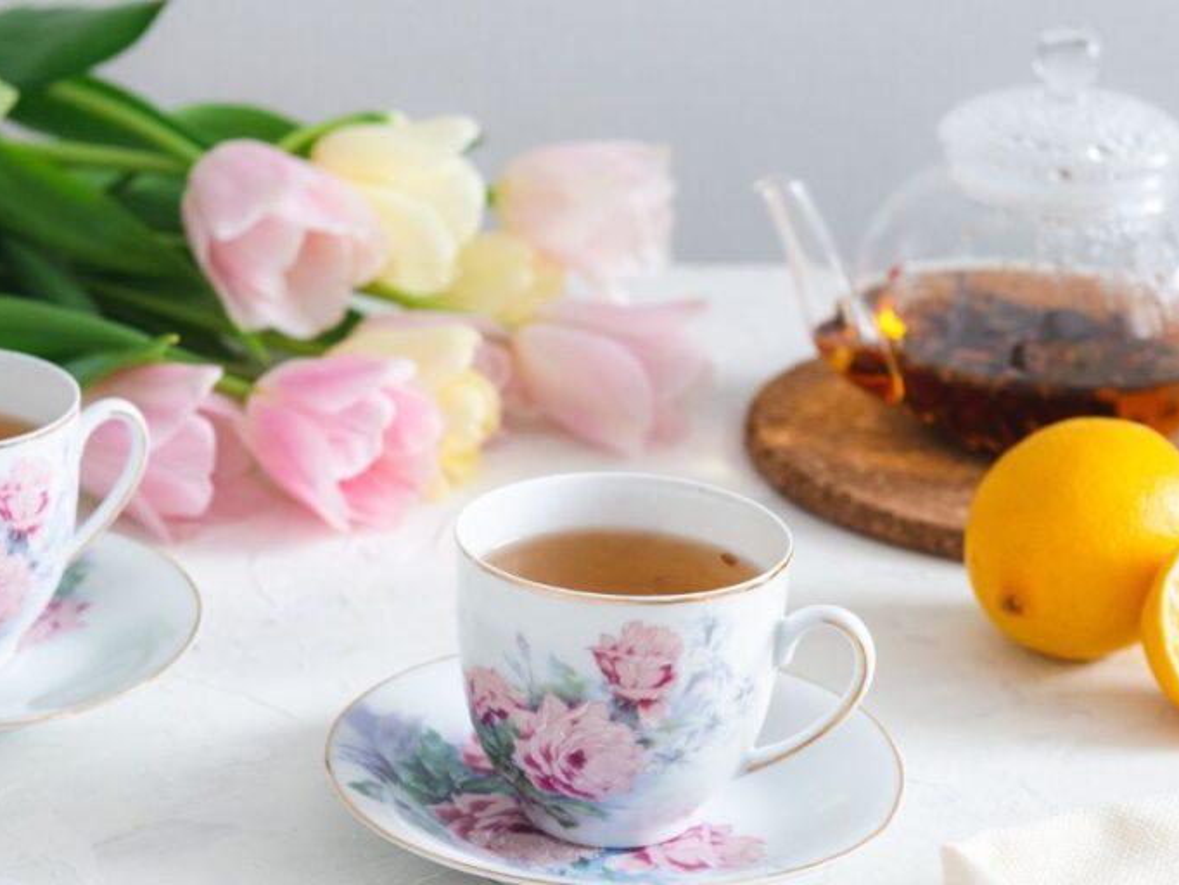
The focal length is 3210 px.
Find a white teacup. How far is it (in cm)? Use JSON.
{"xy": [630, 661], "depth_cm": 82.4}
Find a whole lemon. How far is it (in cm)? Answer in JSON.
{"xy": [1079, 533], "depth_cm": 96.3}
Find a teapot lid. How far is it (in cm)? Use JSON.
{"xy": [1065, 137], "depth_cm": 111.1}
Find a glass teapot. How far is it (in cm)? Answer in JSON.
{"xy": [1045, 265], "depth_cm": 112.2}
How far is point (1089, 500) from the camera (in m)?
0.967
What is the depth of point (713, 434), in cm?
117.8
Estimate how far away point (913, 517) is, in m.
1.064
